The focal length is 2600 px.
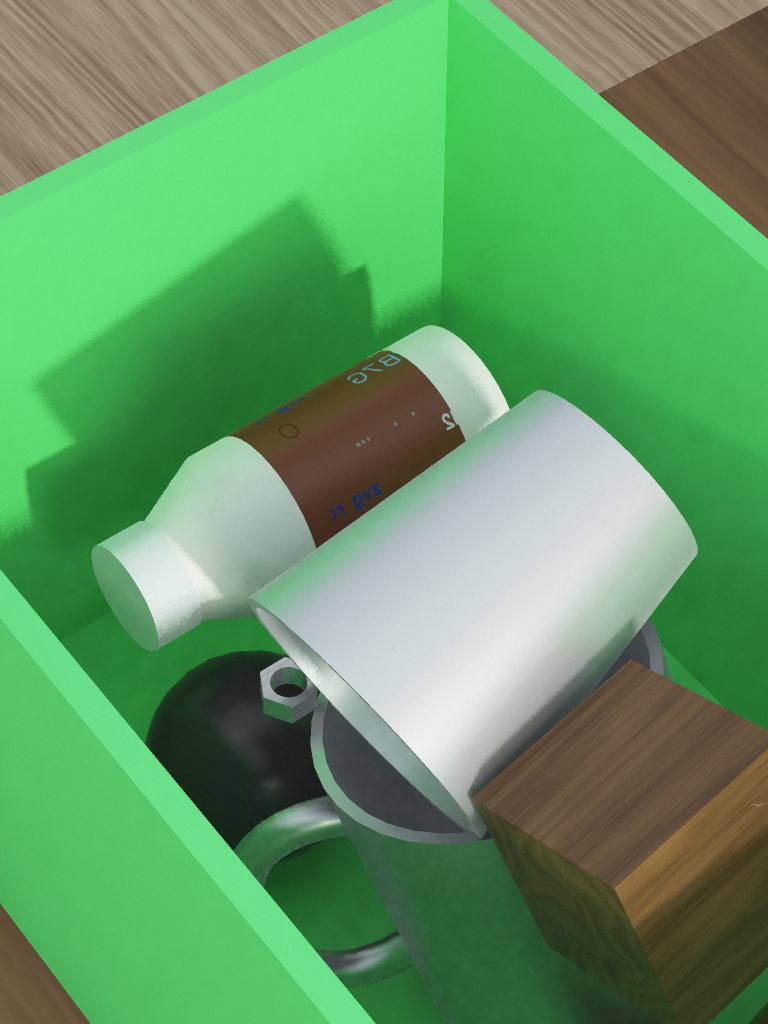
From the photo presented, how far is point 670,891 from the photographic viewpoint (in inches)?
20.64

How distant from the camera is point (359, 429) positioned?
653 millimetres

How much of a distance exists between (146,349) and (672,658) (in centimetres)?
17.6

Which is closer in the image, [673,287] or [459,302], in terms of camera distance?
[673,287]

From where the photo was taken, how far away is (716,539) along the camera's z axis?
0.682 m

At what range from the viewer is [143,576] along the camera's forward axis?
2.082 ft

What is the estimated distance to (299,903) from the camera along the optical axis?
68.7 centimetres

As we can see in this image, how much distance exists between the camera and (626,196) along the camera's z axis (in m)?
0.635

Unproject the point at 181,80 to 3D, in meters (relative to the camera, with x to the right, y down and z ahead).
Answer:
(-0.163, -0.346, 2.091)

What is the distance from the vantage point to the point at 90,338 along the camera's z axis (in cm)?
65.9

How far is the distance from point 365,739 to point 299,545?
0.185 feet

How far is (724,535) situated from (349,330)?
12.5 cm

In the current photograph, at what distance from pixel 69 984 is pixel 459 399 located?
180mm

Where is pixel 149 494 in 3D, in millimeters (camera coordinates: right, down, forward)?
(-65, -5, 720)

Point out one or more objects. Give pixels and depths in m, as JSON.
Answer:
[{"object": "cup", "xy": [482, 597], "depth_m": 0.552}]

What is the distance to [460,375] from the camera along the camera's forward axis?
66.5 centimetres

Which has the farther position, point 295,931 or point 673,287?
point 673,287

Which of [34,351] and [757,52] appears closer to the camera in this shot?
[34,351]
